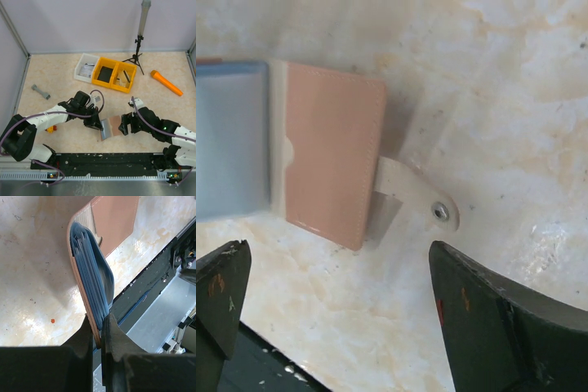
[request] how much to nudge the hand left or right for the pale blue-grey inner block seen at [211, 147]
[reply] Close to 6.9 cm to the left.
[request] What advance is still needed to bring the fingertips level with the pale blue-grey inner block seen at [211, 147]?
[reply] About 6.5 cm along the axis.
